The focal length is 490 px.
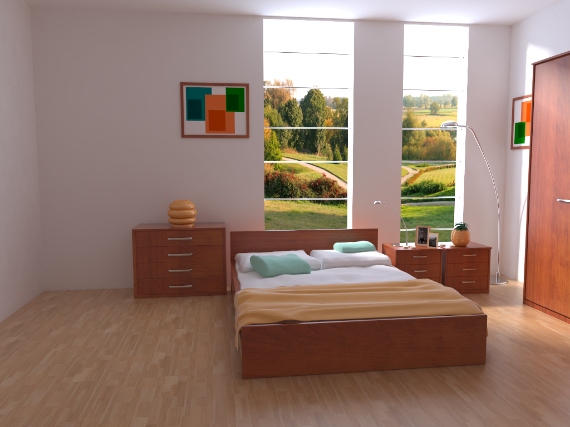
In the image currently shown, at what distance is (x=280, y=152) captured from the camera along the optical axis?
6.93m

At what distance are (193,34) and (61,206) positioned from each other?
203cm

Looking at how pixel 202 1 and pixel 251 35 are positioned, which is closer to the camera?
pixel 202 1

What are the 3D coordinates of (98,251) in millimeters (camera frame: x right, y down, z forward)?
(-1773, 362, 4686)

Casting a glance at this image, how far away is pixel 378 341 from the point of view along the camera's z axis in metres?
2.79

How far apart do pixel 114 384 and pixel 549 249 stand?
3264mm

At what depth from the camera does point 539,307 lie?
13.0 ft

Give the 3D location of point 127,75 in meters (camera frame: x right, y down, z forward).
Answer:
(-1.46, -1.28, 4.57)

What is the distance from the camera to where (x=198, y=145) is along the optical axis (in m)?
4.72

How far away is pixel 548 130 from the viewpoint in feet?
12.6

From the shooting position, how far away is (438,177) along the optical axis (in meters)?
6.95

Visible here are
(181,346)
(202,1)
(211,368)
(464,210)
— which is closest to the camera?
(211,368)

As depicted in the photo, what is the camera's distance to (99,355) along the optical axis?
3050mm

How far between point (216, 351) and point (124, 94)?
2.68 metres

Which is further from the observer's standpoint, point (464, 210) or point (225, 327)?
point (464, 210)

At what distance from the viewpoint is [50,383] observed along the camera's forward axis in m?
2.65

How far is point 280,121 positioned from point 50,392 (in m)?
5.00

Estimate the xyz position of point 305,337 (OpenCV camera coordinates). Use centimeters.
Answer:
(12, 69, 273)

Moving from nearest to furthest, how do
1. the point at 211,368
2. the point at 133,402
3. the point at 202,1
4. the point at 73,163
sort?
the point at 133,402 < the point at 211,368 < the point at 202,1 < the point at 73,163

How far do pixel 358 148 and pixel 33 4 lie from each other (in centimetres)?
324

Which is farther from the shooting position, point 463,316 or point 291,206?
point 291,206

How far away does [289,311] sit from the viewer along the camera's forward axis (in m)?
2.84

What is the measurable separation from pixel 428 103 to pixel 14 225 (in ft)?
17.5
